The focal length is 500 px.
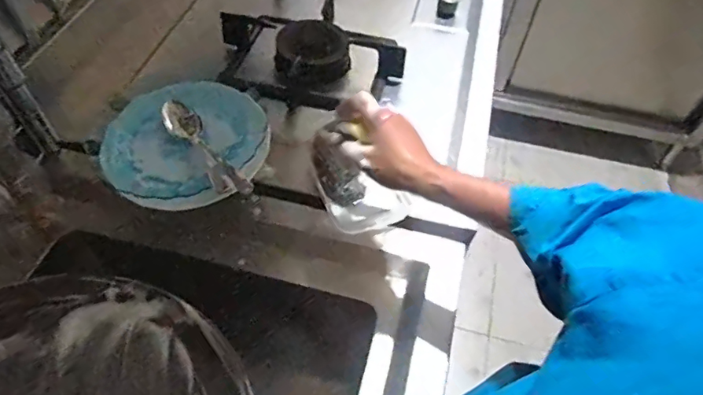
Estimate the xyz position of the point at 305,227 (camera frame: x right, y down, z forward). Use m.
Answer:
(-0.057, 0.037, 0.621)

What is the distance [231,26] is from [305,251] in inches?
15.04

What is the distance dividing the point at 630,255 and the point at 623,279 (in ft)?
0.19

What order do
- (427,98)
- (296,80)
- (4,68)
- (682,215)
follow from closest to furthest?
(682,215) → (4,68) → (296,80) → (427,98)

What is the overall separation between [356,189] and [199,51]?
1.356ft

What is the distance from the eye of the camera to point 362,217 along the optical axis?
616mm

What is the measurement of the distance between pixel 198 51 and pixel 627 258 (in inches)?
28.64

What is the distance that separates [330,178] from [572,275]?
343 mm

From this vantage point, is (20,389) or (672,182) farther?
(672,182)

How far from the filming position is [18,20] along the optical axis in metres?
0.60

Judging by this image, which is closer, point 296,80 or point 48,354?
point 48,354

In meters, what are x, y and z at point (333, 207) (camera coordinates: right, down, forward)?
(-0.022, 0.012, 0.612)

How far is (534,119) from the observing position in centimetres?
174.9

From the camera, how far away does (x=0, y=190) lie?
551 mm

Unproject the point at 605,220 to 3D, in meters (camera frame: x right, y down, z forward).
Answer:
(0.199, 0.018, 0.384)

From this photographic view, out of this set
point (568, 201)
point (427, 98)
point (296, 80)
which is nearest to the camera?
point (568, 201)

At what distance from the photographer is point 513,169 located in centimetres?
183.1

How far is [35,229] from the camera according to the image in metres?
0.58

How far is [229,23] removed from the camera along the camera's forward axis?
76.3 cm

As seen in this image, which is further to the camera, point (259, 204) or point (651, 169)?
point (651, 169)

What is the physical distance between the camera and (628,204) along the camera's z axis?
15.03 inches

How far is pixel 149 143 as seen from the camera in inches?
25.74

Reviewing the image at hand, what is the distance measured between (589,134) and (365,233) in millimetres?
1401
